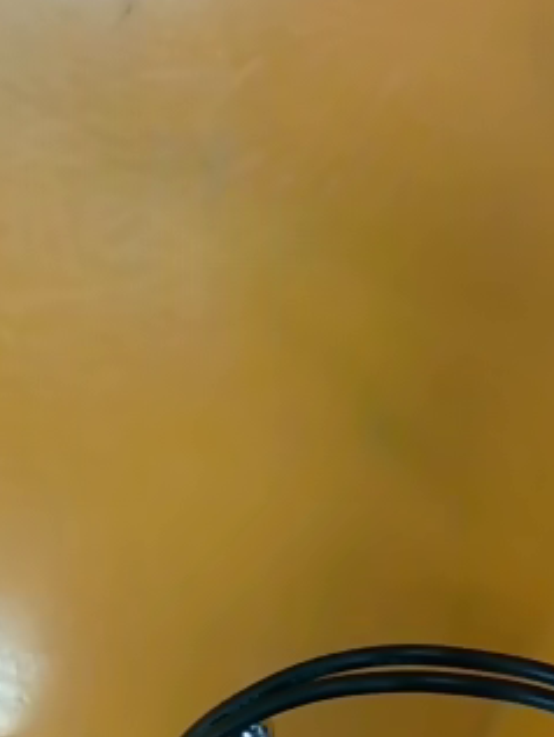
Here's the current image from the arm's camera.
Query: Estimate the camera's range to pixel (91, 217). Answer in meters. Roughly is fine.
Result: 0.17
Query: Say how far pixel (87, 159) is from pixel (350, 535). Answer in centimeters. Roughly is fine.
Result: 9
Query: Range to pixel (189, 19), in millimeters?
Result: 165
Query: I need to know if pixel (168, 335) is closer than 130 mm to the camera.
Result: nope
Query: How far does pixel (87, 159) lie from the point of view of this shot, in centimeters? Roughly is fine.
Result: 17
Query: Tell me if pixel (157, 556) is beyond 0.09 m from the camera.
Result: yep
